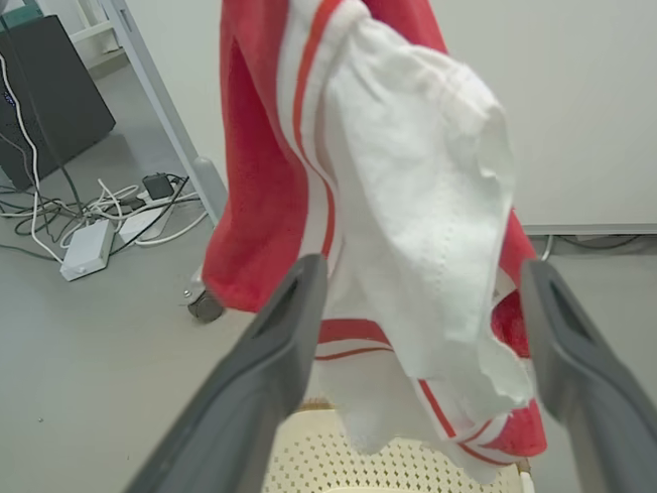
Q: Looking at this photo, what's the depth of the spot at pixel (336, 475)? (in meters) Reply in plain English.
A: The range from the camera to the spot at pixel (336, 475) is 0.582 m.
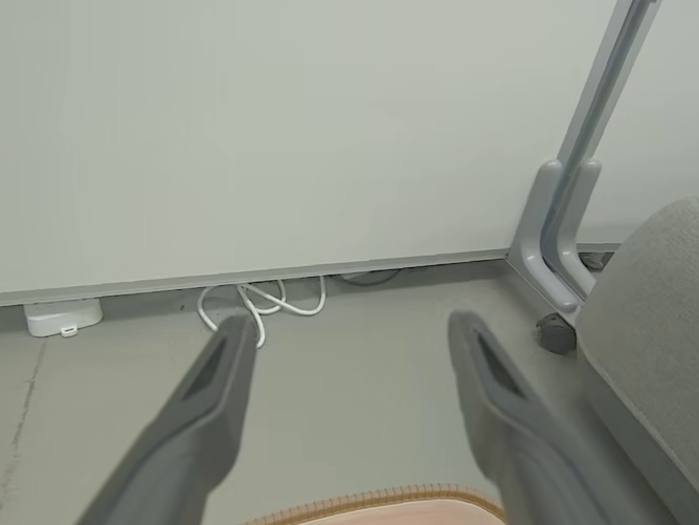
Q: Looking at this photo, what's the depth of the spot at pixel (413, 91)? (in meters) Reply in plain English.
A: The range from the camera to the spot at pixel (413, 91) is 0.654 m.
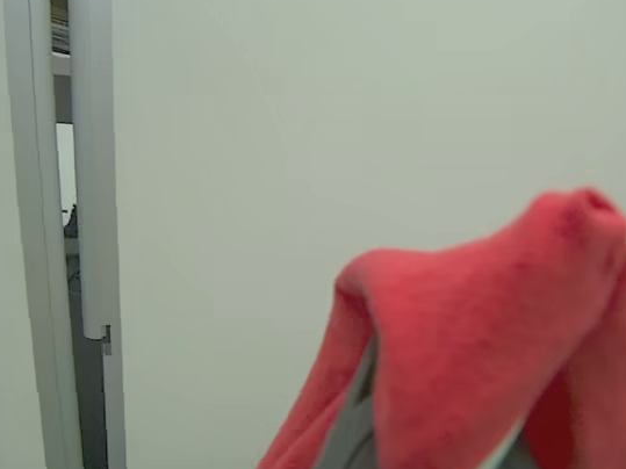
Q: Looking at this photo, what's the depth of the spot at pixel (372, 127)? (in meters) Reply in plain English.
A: The range from the camera to the spot at pixel (372, 127) is 0.653 m.
